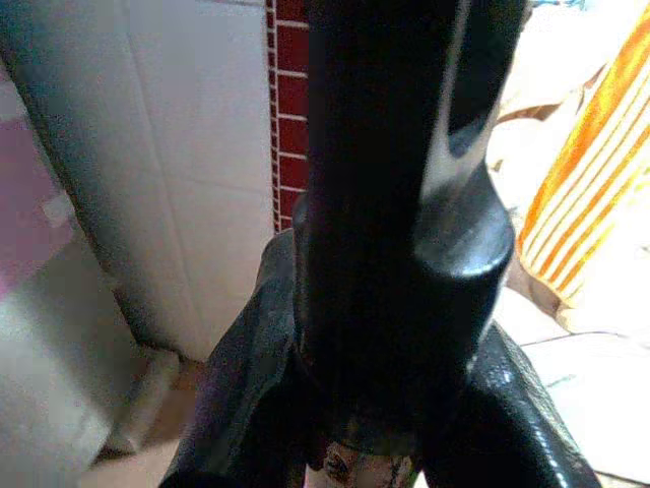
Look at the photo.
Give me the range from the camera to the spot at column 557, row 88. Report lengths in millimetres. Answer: ~987 millimetres
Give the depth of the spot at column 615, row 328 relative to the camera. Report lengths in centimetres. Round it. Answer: ~107 centimetres
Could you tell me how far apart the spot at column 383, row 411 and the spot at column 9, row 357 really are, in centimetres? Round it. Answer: ~62 centimetres
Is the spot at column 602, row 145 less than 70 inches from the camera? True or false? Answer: true
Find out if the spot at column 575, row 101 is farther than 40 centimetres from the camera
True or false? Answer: true
